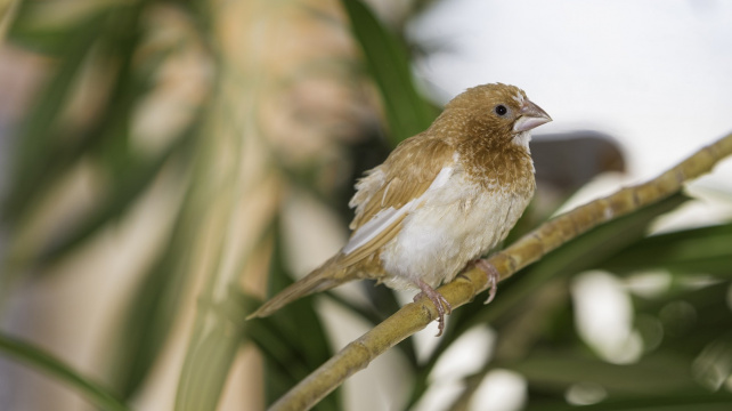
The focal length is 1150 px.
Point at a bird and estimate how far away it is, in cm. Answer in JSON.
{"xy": [437, 200], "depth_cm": 33.6}
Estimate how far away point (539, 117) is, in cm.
29.2
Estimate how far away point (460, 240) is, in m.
0.340
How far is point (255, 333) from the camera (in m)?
0.501
